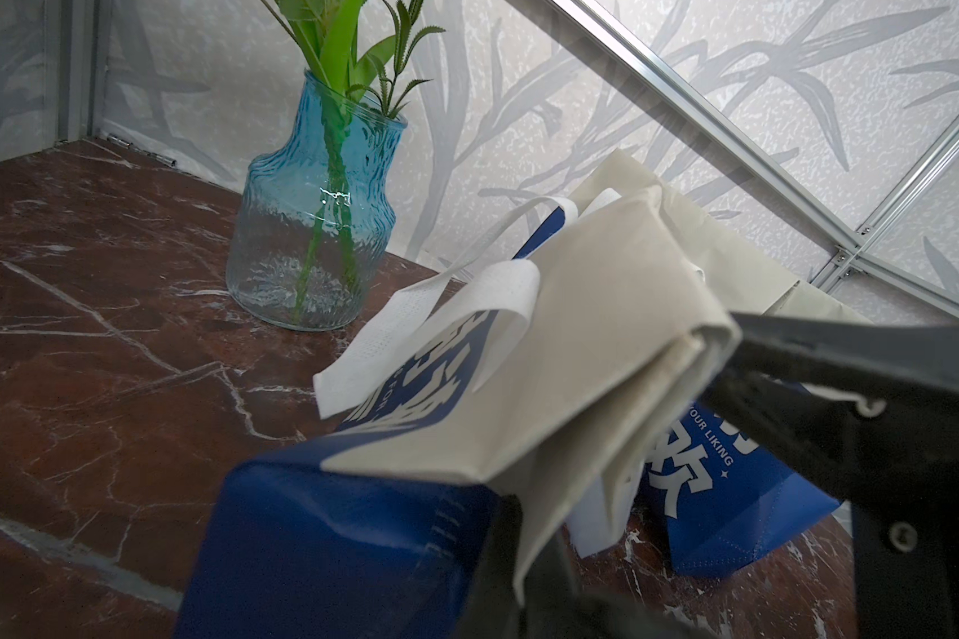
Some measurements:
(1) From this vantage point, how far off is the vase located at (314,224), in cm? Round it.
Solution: 31
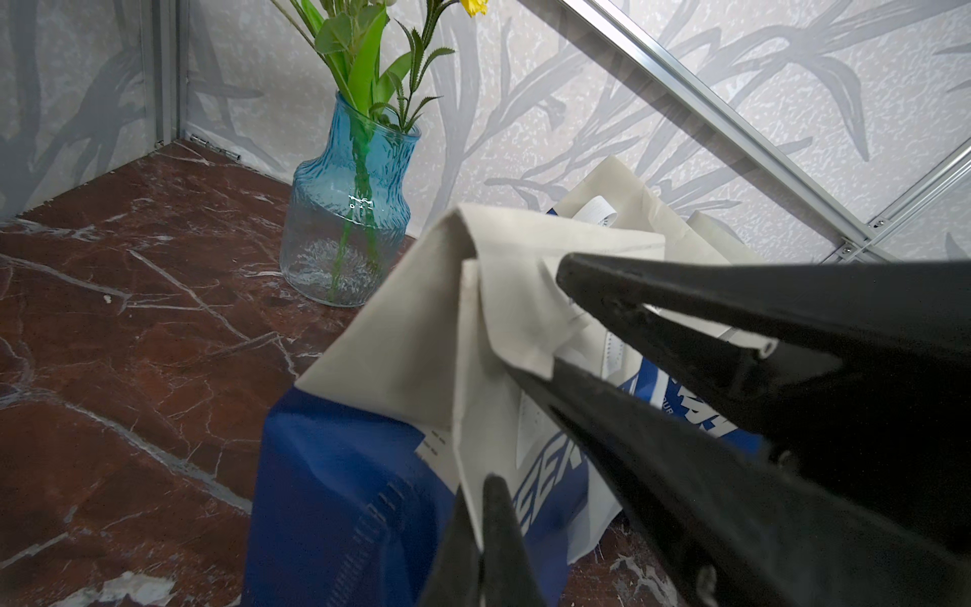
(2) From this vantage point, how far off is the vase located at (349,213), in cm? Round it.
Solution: 34
